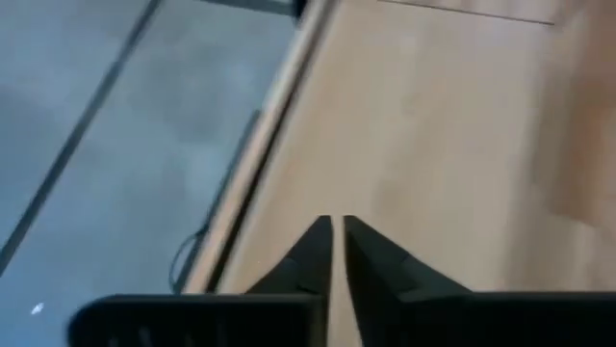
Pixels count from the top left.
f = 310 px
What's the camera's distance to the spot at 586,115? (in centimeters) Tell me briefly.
Measured from the camera, the spot at 586,115 is 28.2 centimeters away.
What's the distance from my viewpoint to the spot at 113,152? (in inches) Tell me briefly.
Along the camera's viewing axis, the spot at 113,152 is 53.2 inches out.
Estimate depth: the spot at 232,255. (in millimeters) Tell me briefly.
In this image, the depth of the spot at 232,255 is roughly 250 millimeters.
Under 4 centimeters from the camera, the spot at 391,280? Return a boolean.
false
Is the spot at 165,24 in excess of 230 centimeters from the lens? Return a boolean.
false
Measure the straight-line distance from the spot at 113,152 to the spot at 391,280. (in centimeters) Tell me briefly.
The real-world distance between the spot at 113,152 and the spot at 391,280 is approximately 156.5 centimeters.
